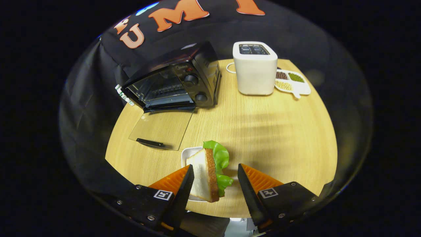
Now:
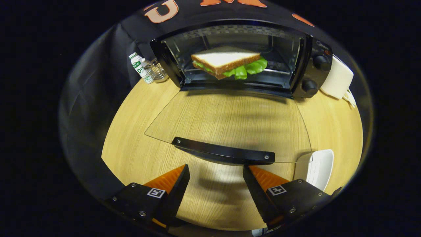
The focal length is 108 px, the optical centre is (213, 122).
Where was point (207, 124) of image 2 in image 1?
[154, 130]
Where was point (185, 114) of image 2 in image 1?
[146, 125]
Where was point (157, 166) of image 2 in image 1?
[134, 154]
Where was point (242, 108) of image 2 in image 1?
[170, 119]
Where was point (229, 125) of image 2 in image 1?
[162, 130]
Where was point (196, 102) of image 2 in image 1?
[151, 118]
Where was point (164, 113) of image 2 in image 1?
[138, 126]
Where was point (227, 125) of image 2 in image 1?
[161, 130]
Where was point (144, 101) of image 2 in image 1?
[130, 118]
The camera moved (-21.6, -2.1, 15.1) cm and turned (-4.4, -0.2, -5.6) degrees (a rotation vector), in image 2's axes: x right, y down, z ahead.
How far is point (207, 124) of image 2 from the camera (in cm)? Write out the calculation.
In image 1: (154, 130)
Lens distortion: too large to triangulate
Estimated depth ~ 22.2 cm
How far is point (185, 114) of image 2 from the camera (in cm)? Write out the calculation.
In image 1: (146, 125)
Lens distortion: too large to triangulate
Estimated depth ~ 24.6 cm
